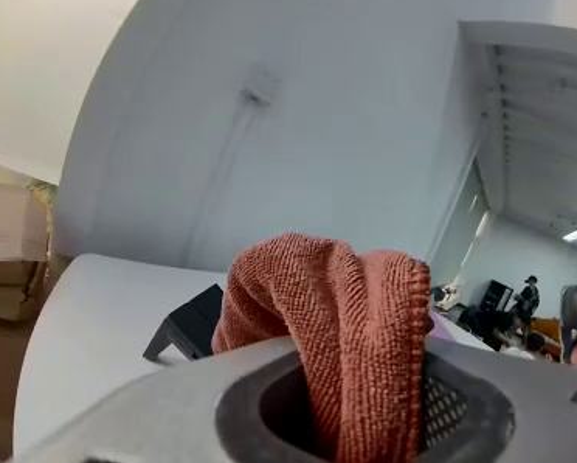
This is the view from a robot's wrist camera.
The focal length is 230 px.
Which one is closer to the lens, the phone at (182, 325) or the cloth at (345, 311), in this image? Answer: cloth
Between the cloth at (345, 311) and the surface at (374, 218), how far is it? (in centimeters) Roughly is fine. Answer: 111
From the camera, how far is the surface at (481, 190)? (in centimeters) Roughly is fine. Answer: 284
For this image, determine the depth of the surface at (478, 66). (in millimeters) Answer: 1046
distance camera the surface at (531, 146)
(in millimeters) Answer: 1601
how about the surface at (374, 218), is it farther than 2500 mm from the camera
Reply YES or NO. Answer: NO
